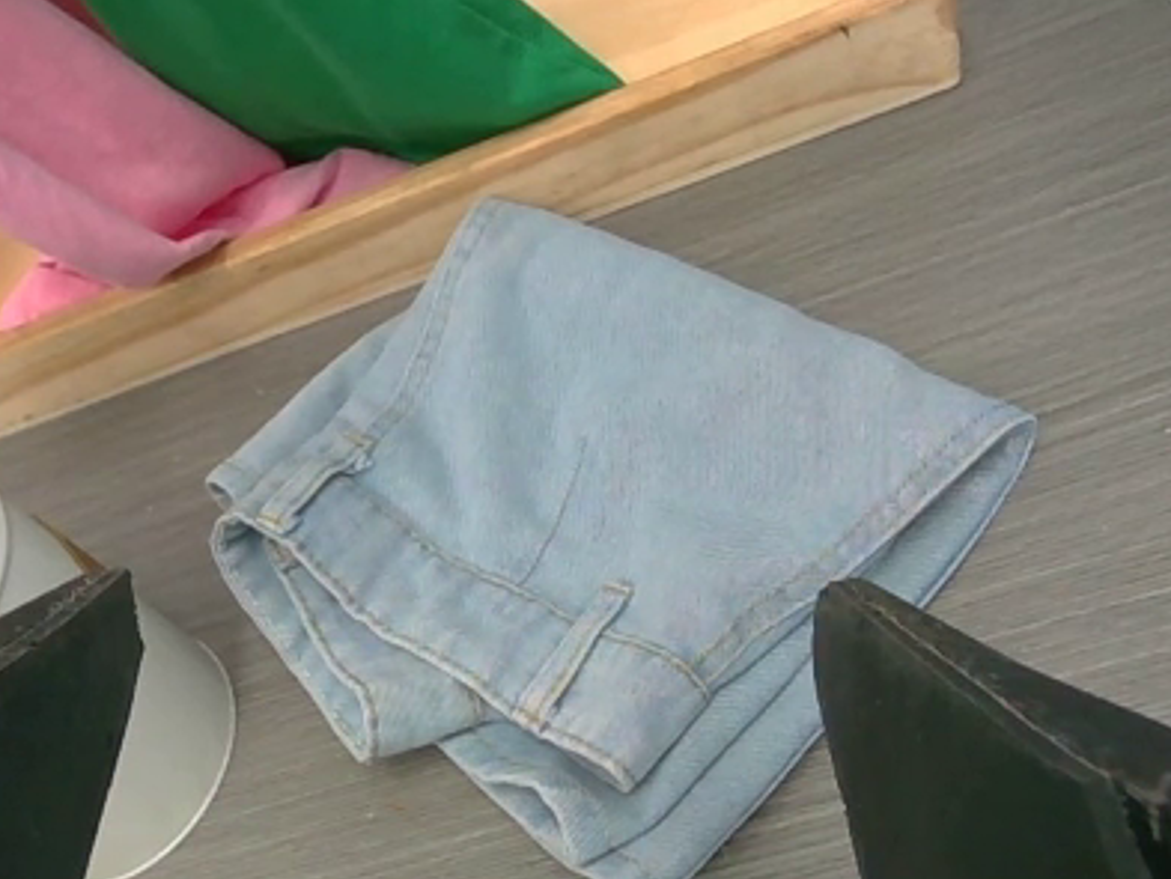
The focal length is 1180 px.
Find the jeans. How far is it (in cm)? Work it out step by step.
Location: (534, 537)
Edges: (398, 751), (763, 299)
Size in the image = sqrt((763 - 398)^2 + (751 - 299)^2) = 581 px
Real size: about 21.3 cm
Depth = focal length * real size / size in the image = 1180 * 21.3 / 581 = 43.3 cm
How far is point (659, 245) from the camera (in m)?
0.504
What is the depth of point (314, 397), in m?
0.490
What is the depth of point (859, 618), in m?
0.133
